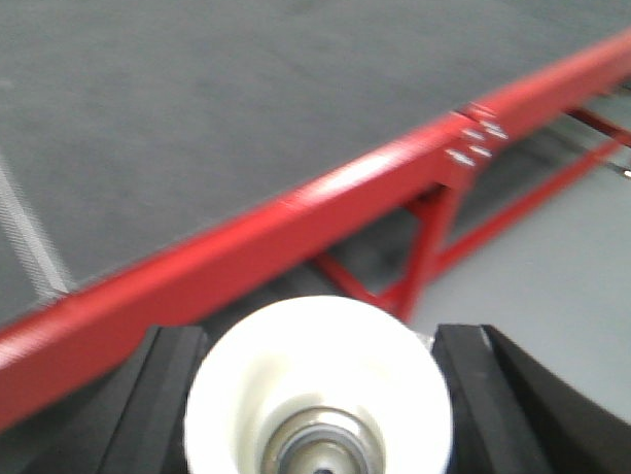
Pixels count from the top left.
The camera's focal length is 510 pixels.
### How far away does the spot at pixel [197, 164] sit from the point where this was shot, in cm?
Around 66.6 cm.

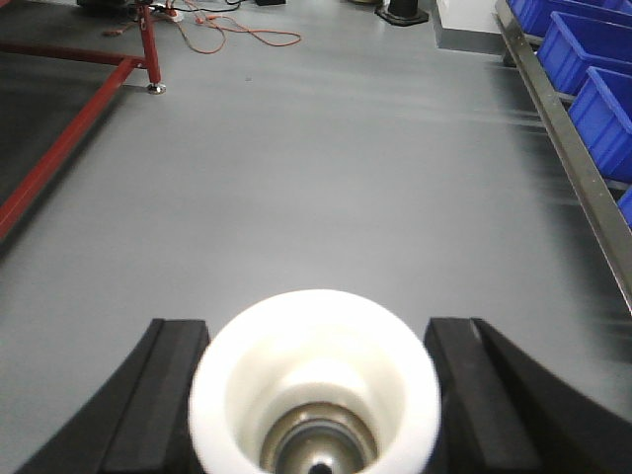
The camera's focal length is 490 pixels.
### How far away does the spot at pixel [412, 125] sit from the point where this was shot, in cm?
Around 207.5 cm.

